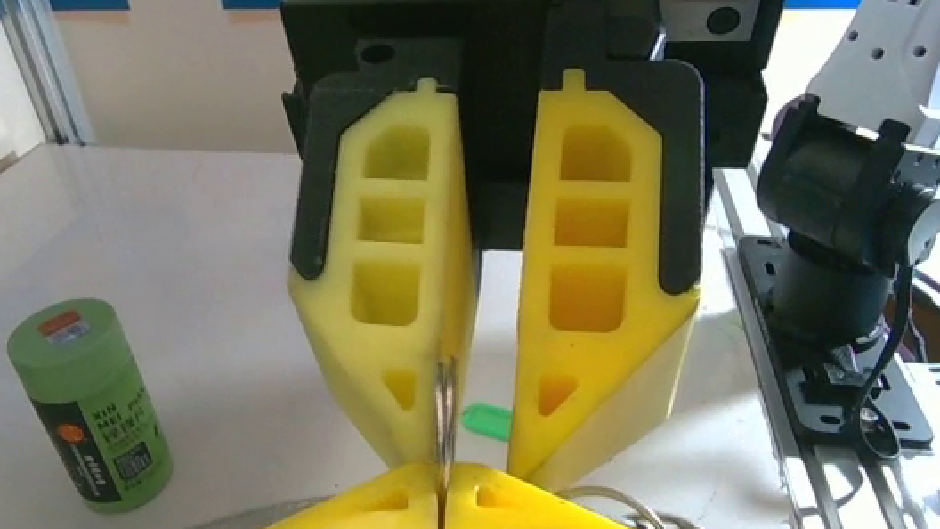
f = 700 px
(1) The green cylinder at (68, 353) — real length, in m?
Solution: 0.115 m
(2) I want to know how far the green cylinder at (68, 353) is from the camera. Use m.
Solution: 0.318 m
